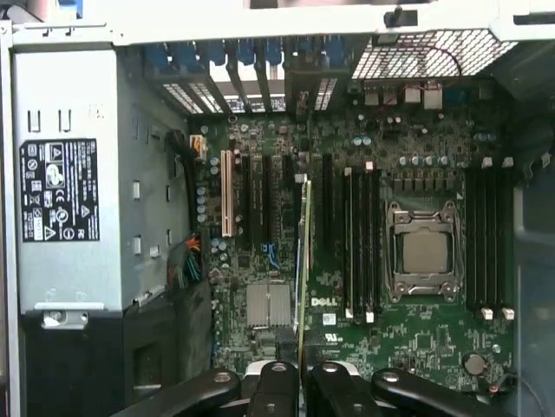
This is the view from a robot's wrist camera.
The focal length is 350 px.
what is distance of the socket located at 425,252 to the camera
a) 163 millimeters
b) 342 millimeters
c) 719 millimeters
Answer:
b)
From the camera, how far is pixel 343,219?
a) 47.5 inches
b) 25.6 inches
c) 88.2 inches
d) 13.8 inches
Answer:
d)
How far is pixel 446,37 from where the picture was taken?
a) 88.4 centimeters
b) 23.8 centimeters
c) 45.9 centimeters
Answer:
b)
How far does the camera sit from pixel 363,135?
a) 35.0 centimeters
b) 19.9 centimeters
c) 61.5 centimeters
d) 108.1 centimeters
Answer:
a)
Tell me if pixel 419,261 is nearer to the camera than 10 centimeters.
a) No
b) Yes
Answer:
a)
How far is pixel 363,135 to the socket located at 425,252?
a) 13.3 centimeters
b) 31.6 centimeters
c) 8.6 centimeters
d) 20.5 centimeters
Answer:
a)
